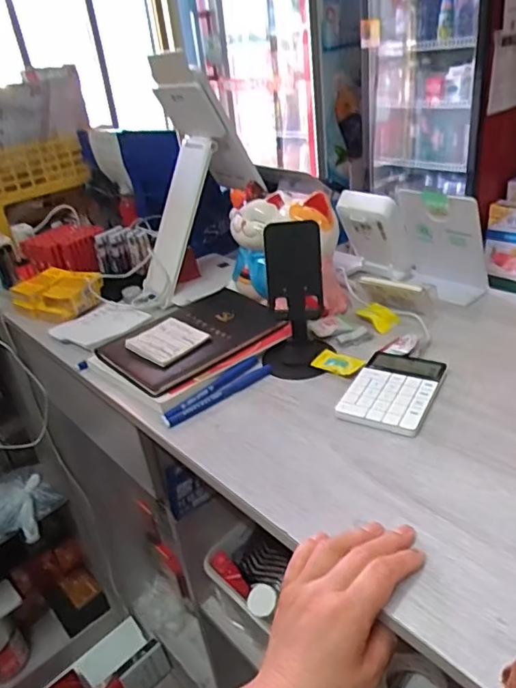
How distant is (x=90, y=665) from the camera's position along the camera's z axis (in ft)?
4.05

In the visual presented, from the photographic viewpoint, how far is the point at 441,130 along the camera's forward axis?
2.15 metres

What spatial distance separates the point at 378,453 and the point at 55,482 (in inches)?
32.08

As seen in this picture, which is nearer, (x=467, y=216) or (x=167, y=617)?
(x=467, y=216)

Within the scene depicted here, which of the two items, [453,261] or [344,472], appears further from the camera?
[453,261]

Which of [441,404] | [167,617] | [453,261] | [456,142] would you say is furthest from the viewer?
[456,142]

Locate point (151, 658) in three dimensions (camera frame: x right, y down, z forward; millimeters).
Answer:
(-231, 680, 1173)

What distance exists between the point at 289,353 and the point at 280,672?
0.36 m

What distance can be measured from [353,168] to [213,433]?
214.9cm

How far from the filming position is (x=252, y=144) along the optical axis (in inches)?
103.45

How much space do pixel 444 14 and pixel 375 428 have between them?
6.504ft

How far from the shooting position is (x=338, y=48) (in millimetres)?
2223

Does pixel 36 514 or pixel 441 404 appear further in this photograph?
pixel 36 514

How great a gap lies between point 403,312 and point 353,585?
0.41 meters

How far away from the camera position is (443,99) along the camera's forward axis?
6.744 feet

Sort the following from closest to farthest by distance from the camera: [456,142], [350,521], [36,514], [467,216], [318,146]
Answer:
[350,521], [467,216], [36,514], [456,142], [318,146]

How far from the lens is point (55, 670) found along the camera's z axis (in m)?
1.21

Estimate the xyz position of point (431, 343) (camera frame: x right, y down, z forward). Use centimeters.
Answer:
(21.0, 0.0, 65.5)

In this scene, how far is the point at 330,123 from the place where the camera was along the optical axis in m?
2.33

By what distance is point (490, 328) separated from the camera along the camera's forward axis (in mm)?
670

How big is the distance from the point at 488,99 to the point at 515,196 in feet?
1.41

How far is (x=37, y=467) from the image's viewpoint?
1.09 metres

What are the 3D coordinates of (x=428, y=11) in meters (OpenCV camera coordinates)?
(0.628, -1.225, 2.000)
